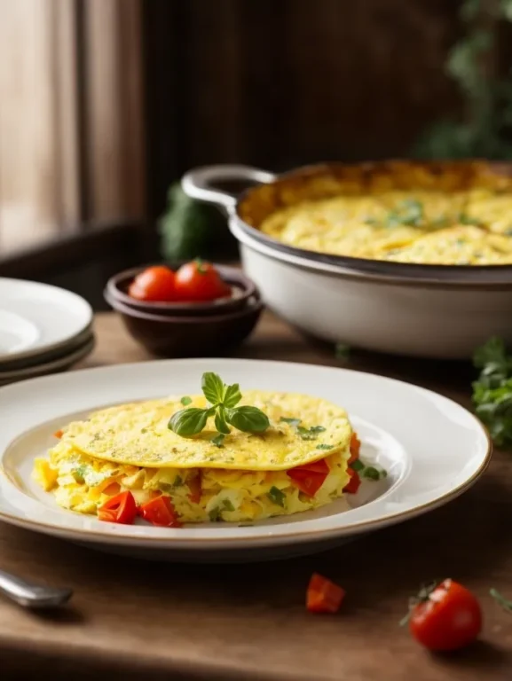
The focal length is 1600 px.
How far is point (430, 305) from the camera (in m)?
1.054
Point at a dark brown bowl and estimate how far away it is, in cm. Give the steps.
Position in the image: (188, 329)
Opposite edges: (126, 327), (250, 331)
Apparent span = √((250 − 126)² + (331 − 327)²) = 124 px
Physical span ≈ 9.0 cm
Depth = focal length × physical span ÷ apparent span = 1600 × 9.0 ÷ 124 = 116.1 cm
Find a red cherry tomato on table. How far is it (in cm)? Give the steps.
Position in the image: (446, 617)
Opposite edges: (413, 636), (476, 600)
Apparent span = √((476 − 413)² + (636 − 600)²) = 73 px
Physical span ≈ 3.3 cm
Depth = focal length × physical span ÷ apparent span = 1600 × 3.3 ÷ 73 = 72.3 cm
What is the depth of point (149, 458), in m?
0.815
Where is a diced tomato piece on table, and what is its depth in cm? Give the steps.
Position in the image: (324, 595)
Opposite edges: (310, 580), (337, 611)
Apparent span = √((337 − 310)² + (611 − 580)²) = 41 px
Physical span ≈ 2.0 cm
Depth = focal length × physical span ÷ apparent span = 1600 × 2.0 ÷ 41 = 78.0 cm
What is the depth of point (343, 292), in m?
1.084
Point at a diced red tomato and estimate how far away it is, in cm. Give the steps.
Position in the image: (160, 512)
Opposite edges: (142, 504), (180, 523)
Apparent span = √((180 − 142)² + (523 − 504)²) = 42 px
Physical span ≈ 2.2 cm
Depth = focal length × physical span ÷ apparent span = 1600 × 2.2 ÷ 42 = 83.8 cm
